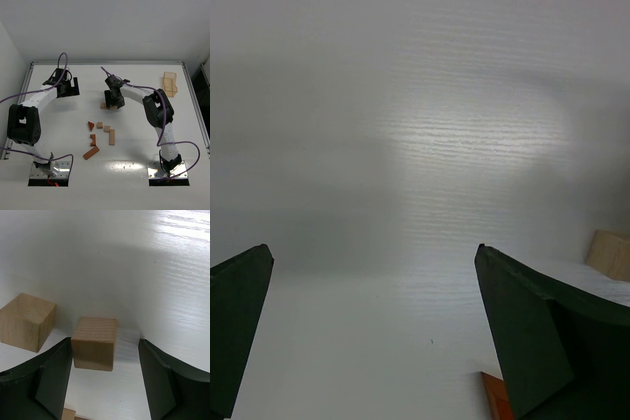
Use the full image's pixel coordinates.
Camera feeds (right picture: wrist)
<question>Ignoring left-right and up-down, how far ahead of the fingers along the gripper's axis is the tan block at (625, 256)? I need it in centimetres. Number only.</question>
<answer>4.6</answer>
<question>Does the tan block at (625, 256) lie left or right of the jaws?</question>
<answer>right</answer>
